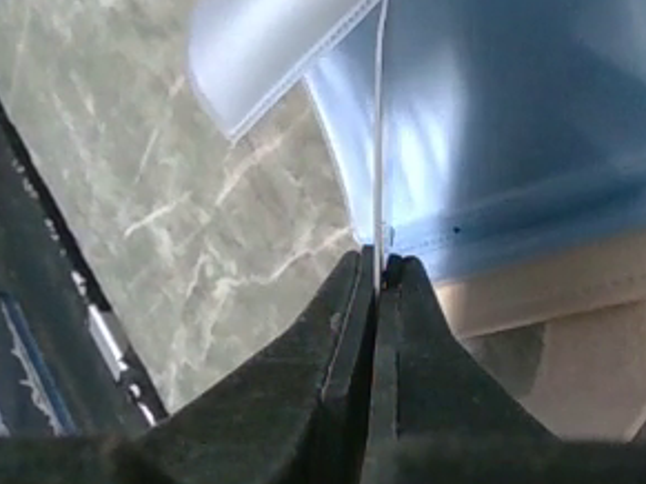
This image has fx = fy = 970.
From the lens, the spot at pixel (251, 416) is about 0.09 m away.
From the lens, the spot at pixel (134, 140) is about 0.31 m away.
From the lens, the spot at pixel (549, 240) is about 0.16 m away.
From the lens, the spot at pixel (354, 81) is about 0.18 m away.
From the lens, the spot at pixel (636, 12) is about 0.14 m away.
